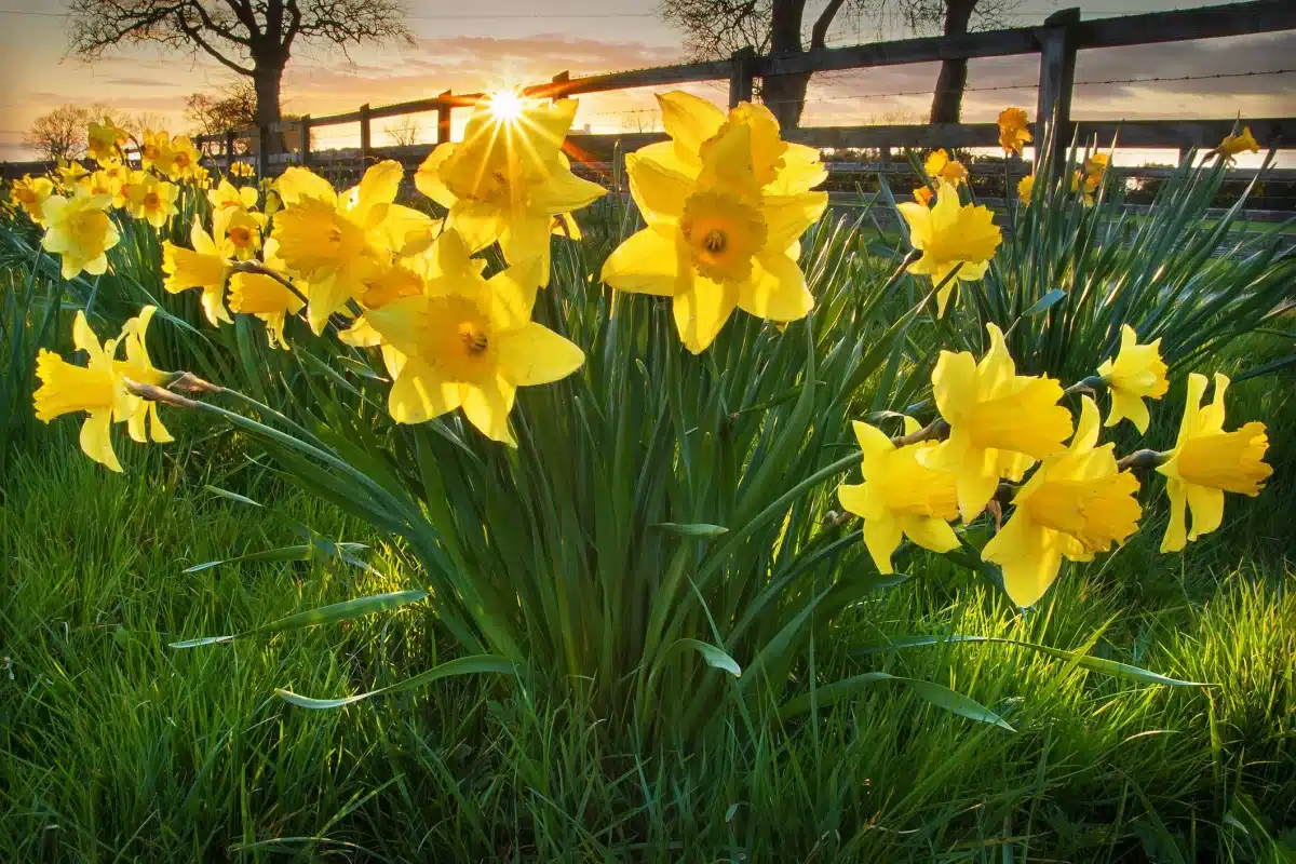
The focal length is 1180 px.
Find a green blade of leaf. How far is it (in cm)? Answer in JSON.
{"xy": [409, 683], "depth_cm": 59.0}
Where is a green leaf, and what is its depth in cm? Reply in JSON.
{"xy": [1042, 649], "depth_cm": 59.5}
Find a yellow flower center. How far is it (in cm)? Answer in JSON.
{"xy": [721, 234], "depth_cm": 46.3}
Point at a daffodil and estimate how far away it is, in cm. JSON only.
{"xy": [714, 240], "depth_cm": 46.3}
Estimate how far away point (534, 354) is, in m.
0.49
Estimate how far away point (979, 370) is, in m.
0.45
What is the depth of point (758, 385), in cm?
62.2
